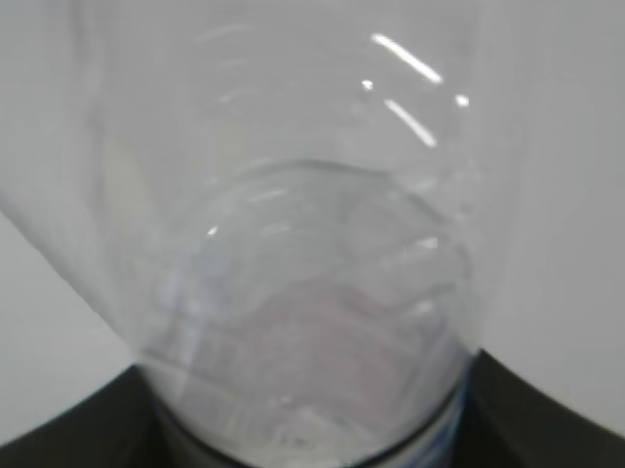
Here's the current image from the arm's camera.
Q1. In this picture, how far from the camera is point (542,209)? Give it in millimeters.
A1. 366 mm or so.

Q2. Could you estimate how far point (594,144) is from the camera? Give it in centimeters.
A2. Approximately 36.0 cm.

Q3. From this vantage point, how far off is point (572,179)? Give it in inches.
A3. Roughly 14.3 in.

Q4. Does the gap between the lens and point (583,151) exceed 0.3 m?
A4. yes

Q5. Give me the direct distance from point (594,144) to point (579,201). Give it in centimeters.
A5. Straight line: 4.3 cm.

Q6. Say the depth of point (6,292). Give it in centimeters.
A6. Roughly 48.6 cm.

